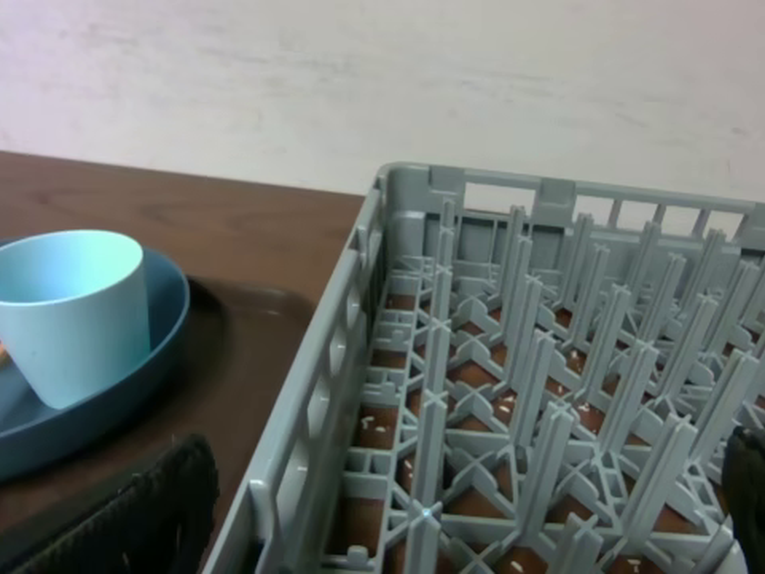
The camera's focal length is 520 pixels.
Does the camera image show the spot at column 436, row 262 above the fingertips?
yes
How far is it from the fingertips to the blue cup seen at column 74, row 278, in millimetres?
299
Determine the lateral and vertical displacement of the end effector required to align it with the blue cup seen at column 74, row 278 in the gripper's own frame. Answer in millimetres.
left by 221; down by 47
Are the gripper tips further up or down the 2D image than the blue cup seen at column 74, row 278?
down
